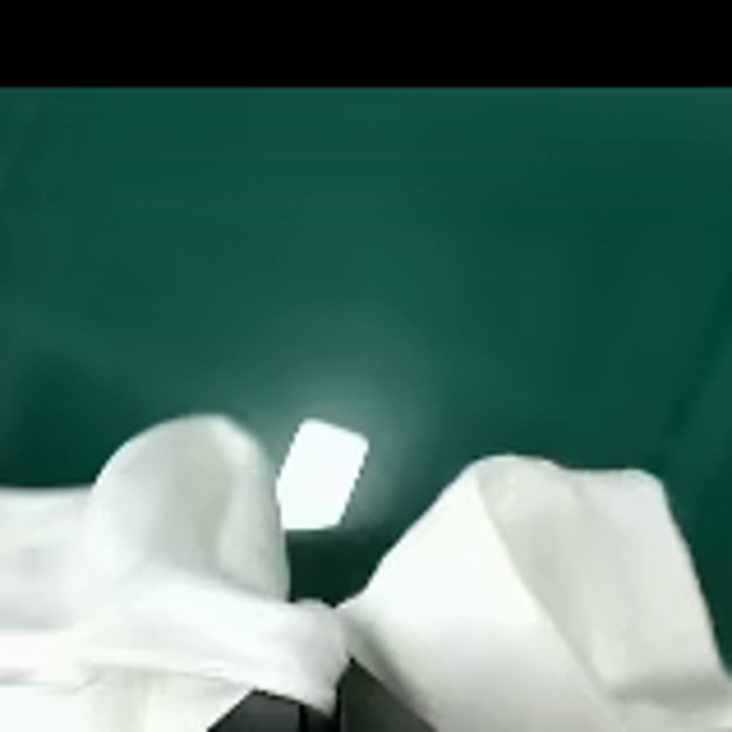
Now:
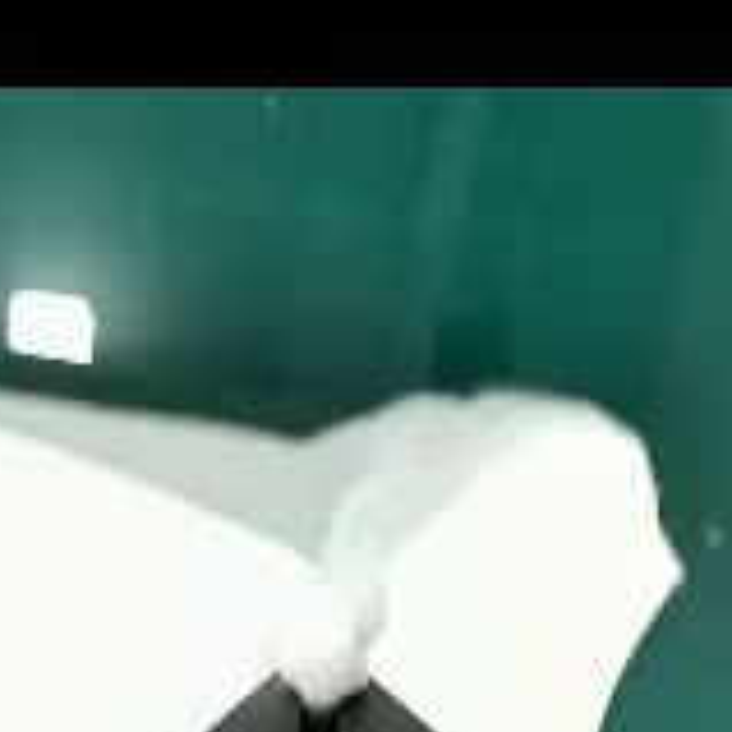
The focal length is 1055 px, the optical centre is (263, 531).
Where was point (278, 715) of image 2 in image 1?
on the gripper
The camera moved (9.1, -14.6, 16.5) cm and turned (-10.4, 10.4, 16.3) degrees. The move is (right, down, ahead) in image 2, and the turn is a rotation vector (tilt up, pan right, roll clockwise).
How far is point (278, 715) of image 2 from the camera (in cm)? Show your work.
Same point in image 1: it moves with the camera, so can't triangulate
Estimated depth ~ 14.1 cm
